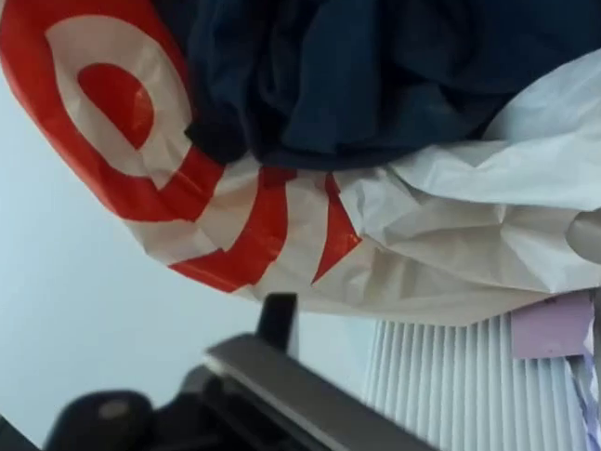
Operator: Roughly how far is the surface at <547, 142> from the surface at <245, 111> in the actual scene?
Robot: 133 mm
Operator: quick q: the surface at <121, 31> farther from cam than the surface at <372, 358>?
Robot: no
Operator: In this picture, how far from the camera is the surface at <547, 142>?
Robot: 289 mm
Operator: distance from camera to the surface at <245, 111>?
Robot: 305 mm
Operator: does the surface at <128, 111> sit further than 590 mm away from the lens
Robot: no
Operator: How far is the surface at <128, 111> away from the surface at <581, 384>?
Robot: 241 mm
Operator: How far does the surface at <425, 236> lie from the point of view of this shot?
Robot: 332 mm
